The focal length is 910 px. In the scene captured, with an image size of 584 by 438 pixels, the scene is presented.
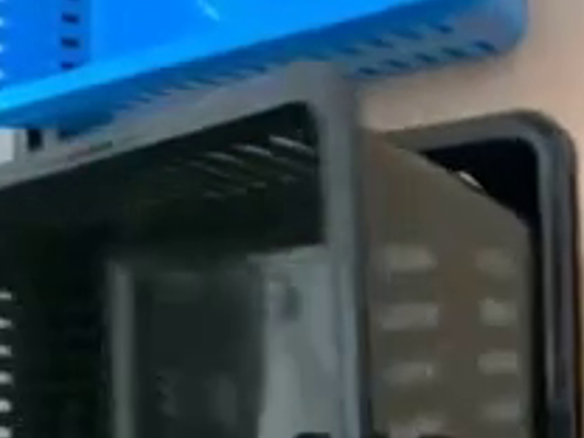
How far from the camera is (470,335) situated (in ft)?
0.41

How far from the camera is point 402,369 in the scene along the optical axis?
0.343 ft

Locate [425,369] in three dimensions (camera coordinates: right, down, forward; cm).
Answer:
(1.6, 1.8, 11.0)

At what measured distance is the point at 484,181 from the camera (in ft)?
0.51

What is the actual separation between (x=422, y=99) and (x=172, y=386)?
0.316 feet

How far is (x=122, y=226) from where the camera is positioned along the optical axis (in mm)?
214

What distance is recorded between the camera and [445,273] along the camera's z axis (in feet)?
0.39

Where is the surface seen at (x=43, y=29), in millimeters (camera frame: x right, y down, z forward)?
(-68, -51, 260)

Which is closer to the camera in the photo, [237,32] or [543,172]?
[543,172]

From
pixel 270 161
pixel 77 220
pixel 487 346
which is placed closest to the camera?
pixel 487 346

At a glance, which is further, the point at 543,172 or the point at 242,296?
the point at 242,296

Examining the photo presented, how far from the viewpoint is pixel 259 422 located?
0.22 meters

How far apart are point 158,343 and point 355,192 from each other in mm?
147

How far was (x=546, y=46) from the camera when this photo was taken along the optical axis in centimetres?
20.6

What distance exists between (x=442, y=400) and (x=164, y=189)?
88mm

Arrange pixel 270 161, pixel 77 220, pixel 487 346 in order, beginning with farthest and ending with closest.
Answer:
pixel 77 220, pixel 270 161, pixel 487 346

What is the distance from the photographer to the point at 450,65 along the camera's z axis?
0.22 meters

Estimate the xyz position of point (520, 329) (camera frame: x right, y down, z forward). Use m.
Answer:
(0.036, 0.018, 0.141)

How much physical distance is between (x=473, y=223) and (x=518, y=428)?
33mm

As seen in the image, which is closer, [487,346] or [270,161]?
[487,346]

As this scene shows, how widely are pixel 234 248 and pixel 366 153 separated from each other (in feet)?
0.38

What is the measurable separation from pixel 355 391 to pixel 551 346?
0.06m

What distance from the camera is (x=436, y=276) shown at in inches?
4.55
